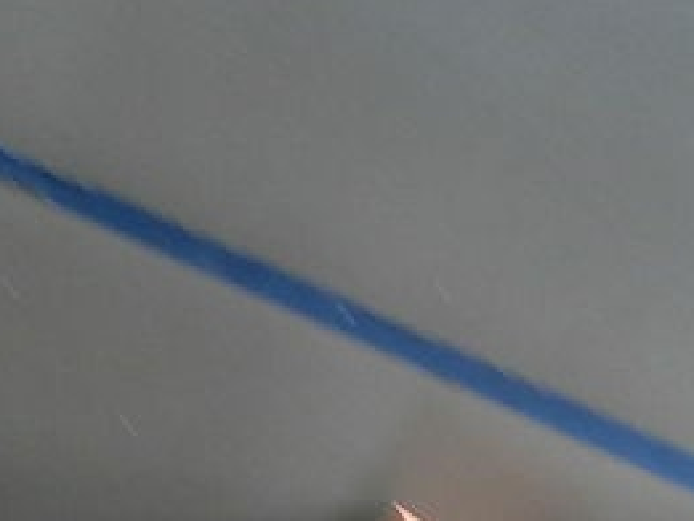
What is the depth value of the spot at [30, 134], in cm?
33.8 centimeters from the camera.
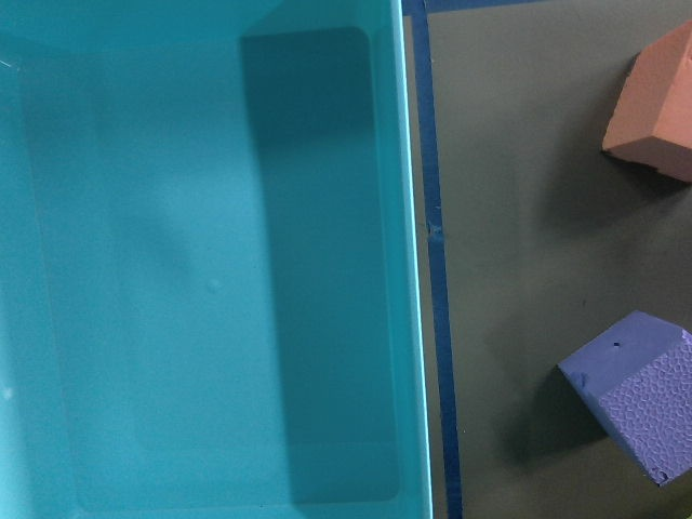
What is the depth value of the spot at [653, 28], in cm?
29.5 centimeters from the camera.
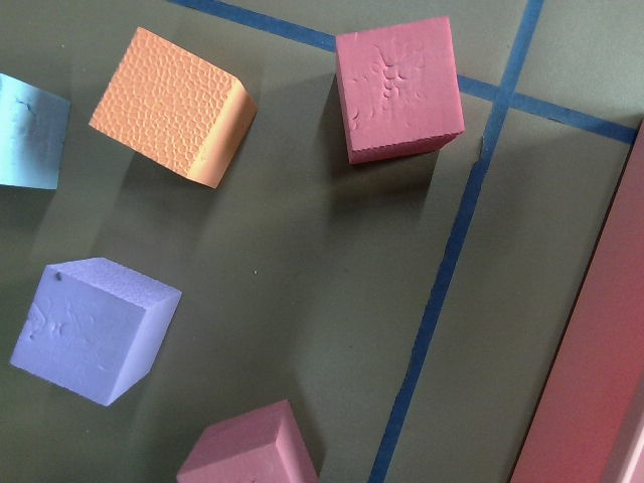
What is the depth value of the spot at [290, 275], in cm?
30.7 centimeters from the camera.
